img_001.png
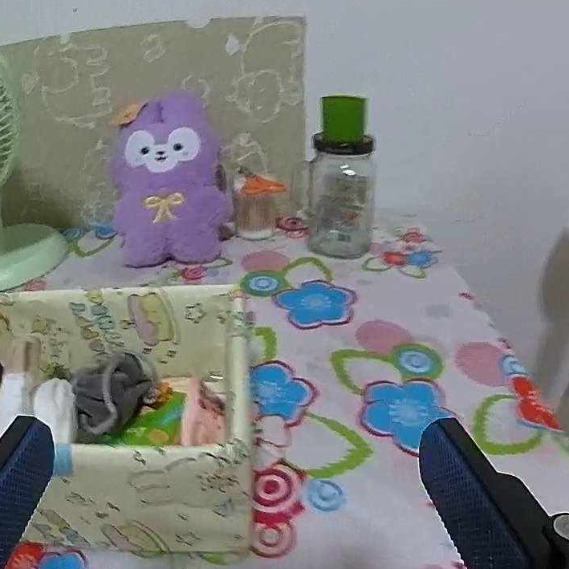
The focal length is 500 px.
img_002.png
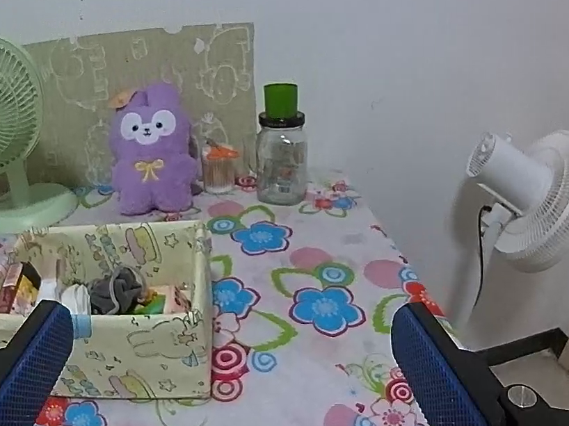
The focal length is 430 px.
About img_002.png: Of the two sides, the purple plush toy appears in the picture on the left.
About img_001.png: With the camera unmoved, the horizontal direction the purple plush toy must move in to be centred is right.
